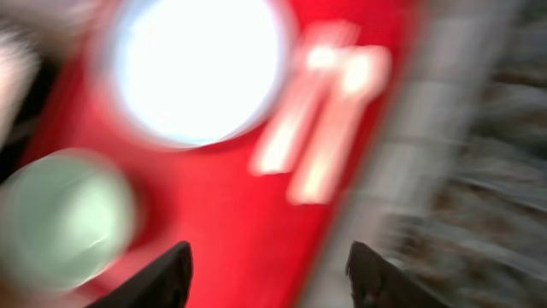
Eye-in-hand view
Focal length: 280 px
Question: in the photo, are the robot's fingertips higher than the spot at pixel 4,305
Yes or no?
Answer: Yes.

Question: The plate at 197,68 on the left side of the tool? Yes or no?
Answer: Yes.

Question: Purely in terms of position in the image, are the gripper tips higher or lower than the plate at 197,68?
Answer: Lower.

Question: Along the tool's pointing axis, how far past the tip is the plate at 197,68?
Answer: 229 mm.

